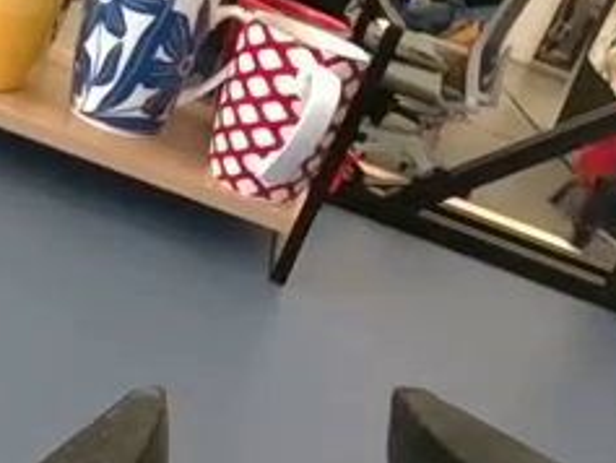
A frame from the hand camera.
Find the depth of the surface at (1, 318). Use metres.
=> ~0.38 metres.
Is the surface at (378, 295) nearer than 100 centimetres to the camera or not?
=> Yes.
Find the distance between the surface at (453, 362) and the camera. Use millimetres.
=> ~538 millimetres.
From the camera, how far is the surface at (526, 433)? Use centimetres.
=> ~49 centimetres.
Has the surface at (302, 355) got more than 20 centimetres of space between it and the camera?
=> Yes.
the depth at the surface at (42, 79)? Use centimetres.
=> ~59 centimetres.
